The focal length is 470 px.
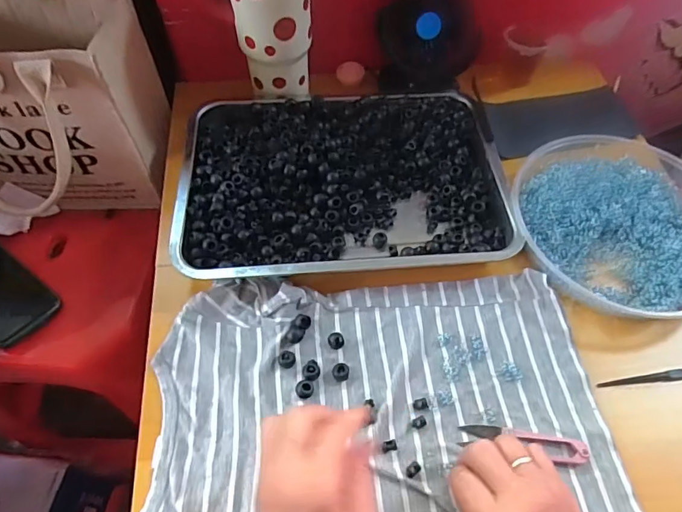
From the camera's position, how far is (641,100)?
2.554ft

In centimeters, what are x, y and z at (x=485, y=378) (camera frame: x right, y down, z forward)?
(13.0, 11.0, 41.9)

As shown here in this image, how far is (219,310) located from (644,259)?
16.92 inches

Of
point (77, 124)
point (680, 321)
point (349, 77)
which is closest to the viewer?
point (680, 321)

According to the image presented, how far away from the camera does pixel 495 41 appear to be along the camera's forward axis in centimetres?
65.0

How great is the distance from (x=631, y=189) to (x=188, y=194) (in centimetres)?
47.4

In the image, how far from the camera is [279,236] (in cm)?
48.4

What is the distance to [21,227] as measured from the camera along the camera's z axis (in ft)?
1.951

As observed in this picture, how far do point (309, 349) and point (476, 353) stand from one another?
0.154 meters

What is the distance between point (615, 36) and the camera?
0.665m

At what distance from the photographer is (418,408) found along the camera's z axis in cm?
40.6

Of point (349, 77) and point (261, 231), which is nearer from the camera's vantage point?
point (261, 231)

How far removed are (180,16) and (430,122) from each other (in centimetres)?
32.6

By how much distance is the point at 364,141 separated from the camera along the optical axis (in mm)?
552

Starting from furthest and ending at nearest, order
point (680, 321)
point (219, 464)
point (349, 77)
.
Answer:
point (349, 77) → point (680, 321) → point (219, 464)

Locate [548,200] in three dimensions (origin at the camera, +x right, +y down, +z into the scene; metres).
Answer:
(0.219, -0.058, 0.493)

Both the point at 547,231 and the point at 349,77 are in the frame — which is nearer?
the point at 547,231

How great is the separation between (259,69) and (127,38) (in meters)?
0.143

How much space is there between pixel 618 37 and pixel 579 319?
0.460 m

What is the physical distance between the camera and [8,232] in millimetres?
598

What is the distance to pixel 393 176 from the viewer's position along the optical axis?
1.753ft

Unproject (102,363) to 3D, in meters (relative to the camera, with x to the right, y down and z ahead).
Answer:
(-0.269, 0.121, 0.538)

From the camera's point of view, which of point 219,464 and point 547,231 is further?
point 547,231
